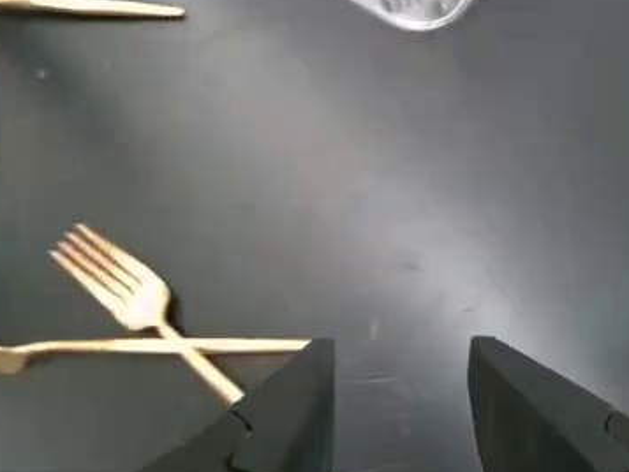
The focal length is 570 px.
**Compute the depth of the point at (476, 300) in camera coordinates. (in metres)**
0.262 m.

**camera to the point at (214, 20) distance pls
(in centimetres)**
About 34.7 cm.

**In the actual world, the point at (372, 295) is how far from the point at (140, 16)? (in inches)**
Looks like 8.9 in.

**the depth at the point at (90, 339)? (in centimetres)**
Roughly 29.9 cm.

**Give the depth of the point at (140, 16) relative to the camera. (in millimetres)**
360 mm or so.

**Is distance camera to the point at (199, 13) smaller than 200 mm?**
No

